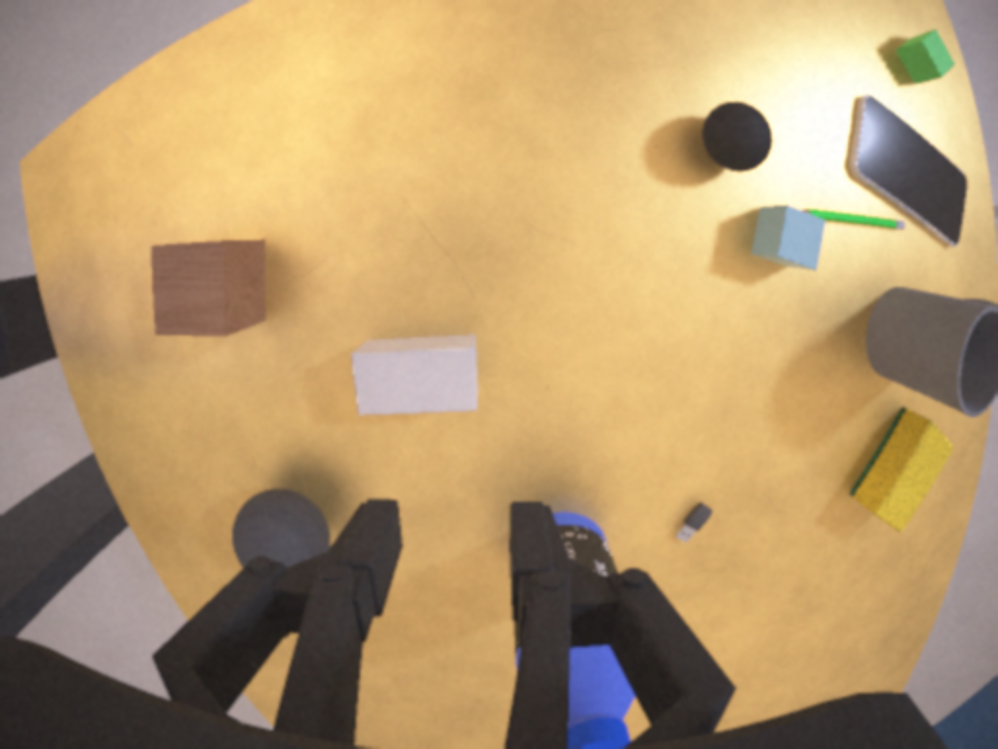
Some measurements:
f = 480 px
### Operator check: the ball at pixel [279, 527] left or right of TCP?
left

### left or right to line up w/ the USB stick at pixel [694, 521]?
right

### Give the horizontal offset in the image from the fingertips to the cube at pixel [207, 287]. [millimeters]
143 mm to the left

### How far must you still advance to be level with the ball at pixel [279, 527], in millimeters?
123 mm

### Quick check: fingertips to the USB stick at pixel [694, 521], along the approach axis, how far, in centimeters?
17.4 cm

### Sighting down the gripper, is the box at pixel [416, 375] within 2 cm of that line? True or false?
false

